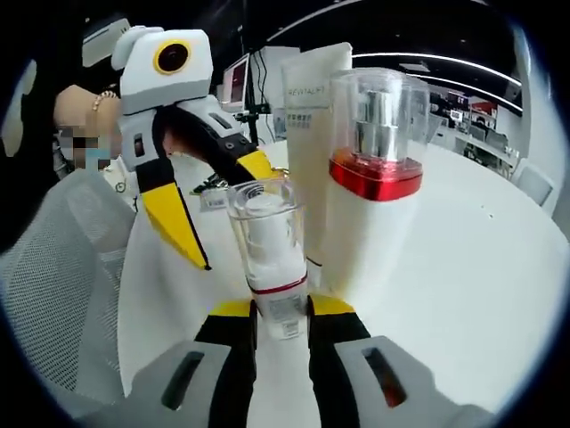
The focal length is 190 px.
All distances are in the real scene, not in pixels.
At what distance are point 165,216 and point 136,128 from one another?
7.8 centimetres

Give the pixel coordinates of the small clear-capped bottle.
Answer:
[268,259]

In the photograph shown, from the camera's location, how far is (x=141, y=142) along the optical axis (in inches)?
3.61

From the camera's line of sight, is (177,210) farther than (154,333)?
No

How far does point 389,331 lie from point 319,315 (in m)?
0.095

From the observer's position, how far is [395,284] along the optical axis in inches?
6.07

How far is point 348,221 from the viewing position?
0.076m

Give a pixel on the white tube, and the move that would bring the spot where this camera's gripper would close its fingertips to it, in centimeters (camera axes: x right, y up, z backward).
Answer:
[313,134], offset (0.6, 10.2, 2.6)

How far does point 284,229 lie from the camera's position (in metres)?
0.073

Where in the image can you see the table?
[463,268]

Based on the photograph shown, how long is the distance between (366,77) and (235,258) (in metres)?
0.207

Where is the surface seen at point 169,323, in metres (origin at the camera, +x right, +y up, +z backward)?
(-0.110, -0.106, -0.137)

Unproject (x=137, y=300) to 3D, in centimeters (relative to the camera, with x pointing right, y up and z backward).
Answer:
(-17.0, -10.0, -15.5)

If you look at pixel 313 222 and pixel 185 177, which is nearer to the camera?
pixel 313 222

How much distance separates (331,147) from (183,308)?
0.190 metres

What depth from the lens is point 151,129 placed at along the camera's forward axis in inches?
3.89

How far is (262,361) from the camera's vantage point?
0.367 feet

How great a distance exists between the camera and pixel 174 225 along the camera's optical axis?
8.1cm

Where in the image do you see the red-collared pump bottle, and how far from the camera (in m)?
(375,177), 0.062 m

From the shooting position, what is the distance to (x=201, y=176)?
46.1 cm

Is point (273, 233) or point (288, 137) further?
point (288, 137)
